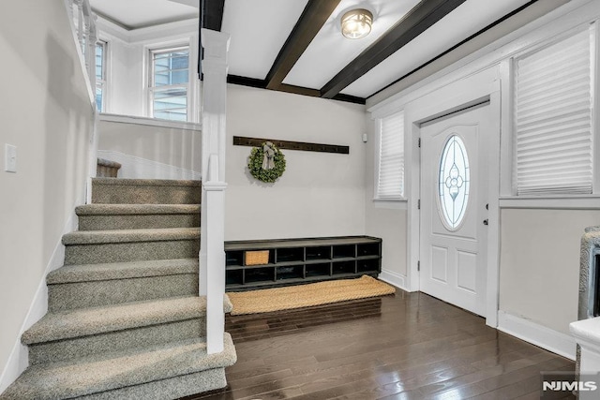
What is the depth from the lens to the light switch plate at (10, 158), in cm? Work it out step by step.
Edges: (10, 144), (10, 172)
Actual size across the line of sight ~ 11.7 cm
Size in pixels = 172 - 144 = 28 px
Focal length ~ 290 px
Distance = focal length * actual size / size in pixels = 290 * 11.7 / 28 = 121.2 cm
